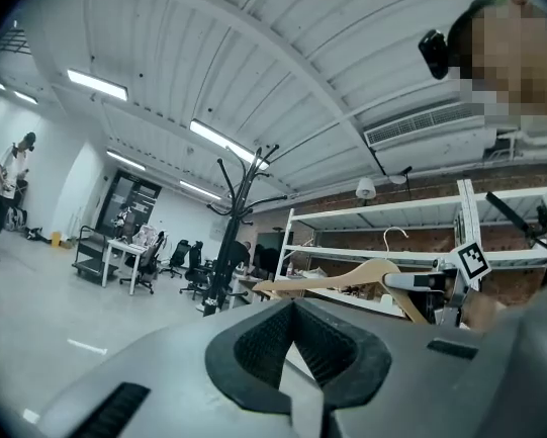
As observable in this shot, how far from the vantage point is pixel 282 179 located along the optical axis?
327.4cm

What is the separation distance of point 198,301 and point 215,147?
9.859ft

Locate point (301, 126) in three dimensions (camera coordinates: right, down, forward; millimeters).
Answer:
(351, -1218, 1826)

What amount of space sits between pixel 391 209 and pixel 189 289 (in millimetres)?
3796

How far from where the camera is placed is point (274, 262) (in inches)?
102.28

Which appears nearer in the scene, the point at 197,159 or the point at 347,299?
the point at 347,299

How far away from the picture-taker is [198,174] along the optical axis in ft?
13.179

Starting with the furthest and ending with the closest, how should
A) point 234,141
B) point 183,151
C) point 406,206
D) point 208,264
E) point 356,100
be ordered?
point 208,264
point 183,151
point 234,141
point 356,100
point 406,206

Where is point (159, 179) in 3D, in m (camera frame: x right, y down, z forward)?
(-3.972, -1.385, 4.660)

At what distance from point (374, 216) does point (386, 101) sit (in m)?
1.248

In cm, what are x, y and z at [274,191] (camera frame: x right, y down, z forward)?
(2.2, -70.5, 390.5)

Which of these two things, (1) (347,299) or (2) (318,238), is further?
(2) (318,238)

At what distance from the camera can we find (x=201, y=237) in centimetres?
532.4

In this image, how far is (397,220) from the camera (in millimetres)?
1314

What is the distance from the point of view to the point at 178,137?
2.267m

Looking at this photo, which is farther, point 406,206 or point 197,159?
point 197,159

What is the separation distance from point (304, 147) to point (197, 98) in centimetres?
167.3

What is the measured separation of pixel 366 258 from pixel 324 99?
5.700ft

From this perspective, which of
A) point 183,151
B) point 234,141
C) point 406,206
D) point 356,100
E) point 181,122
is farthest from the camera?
point 183,151

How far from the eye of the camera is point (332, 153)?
2107 millimetres

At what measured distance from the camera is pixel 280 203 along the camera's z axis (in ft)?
12.046

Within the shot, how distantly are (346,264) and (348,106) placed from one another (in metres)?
1.949

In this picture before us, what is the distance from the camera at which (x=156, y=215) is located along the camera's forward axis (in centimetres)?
462.3
